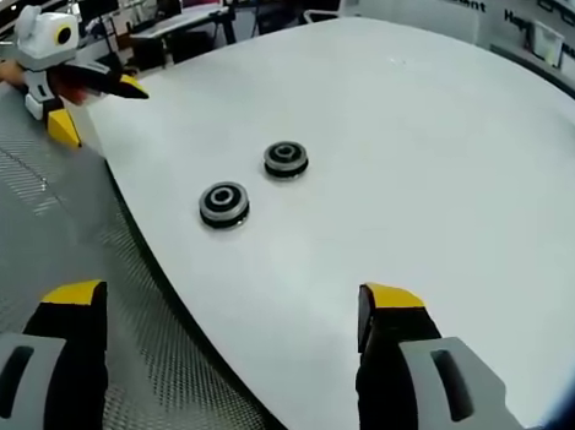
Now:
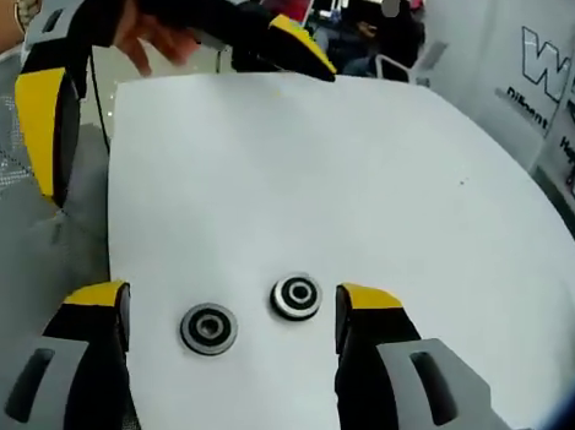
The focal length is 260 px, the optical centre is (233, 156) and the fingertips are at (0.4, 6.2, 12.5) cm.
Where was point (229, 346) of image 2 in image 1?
[244, 210]
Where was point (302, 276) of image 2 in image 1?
[285, 142]
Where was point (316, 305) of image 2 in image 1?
[304, 159]
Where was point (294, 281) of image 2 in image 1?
[278, 145]
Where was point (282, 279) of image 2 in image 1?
[268, 148]
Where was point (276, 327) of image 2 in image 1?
[276, 186]
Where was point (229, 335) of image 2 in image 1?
[241, 200]
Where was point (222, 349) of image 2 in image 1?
[239, 213]
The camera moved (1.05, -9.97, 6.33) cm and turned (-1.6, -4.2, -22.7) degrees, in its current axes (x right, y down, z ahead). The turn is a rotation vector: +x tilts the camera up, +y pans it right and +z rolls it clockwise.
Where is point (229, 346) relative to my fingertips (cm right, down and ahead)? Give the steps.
In image 1: (244, 210)
Lens distortion: too large to triangulate
Estimated depth: about 15.2 cm
Right of the camera: about -0.3 cm
Down from the camera: about 13.9 cm
From the fingertips = (right, down, depth) - fingertips = (-0.3, 13.9, 15.2) - (0.4, 6.2, 12.5) = (-0.7, 7.7, 2.7) cm
Between the fingers? no
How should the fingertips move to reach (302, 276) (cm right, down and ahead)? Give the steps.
In image 1: (285, 142)
Lens distortion: too large to triangulate
Estimated depth: about 19.8 cm
Right of the camera: about 5.8 cm
Down from the camera: about 10.2 cm
From the fingertips = (right, down, depth) - fingertips = (5.8, 10.2, 19.8) - (0.4, 6.2, 12.5) = (5.4, 4.0, 7.3) cm
Between the fingers? no
